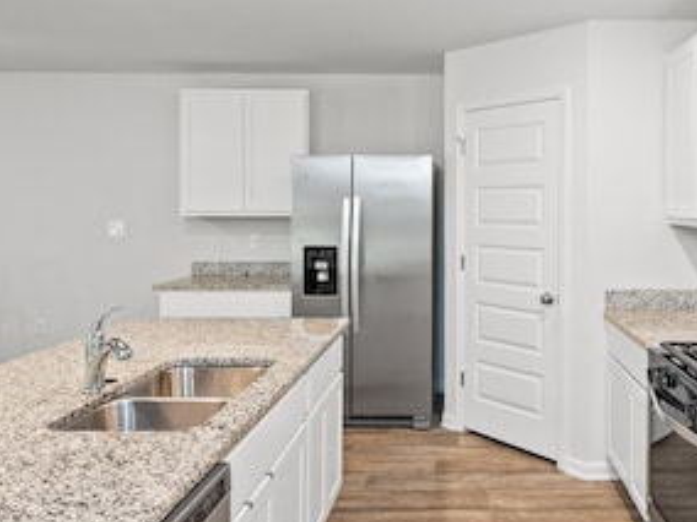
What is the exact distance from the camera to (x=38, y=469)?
5.10 ft

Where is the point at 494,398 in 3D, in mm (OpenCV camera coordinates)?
(907, 831, 4165)

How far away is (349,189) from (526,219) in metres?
1.29

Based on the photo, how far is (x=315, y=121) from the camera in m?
5.40

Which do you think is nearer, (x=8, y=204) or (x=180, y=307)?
(x=180, y=307)

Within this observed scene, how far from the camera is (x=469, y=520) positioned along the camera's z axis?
3168mm

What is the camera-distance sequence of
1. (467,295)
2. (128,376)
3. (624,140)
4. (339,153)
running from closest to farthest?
(128,376), (624,140), (467,295), (339,153)

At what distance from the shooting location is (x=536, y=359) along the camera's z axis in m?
3.85

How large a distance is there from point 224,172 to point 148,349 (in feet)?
8.36

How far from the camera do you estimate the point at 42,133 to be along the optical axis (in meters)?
5.75

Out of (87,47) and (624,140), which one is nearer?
(624,140)

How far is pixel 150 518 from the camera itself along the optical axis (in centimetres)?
131

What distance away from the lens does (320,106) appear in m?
5.39

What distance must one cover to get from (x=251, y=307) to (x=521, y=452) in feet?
6.47

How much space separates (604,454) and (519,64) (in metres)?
2.23

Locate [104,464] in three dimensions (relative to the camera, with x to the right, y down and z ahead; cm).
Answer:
(-49, 41, 157)

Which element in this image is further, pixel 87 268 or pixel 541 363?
pixel 87 268

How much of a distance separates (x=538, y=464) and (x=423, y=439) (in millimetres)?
802

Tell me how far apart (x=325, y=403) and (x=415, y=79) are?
3057 mm

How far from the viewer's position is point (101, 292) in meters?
5.76

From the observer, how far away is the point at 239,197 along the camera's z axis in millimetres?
5142

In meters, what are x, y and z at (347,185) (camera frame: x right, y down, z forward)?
(0.02, -0.51, 4.64)

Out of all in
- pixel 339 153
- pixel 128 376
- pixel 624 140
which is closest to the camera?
pixel 128 376
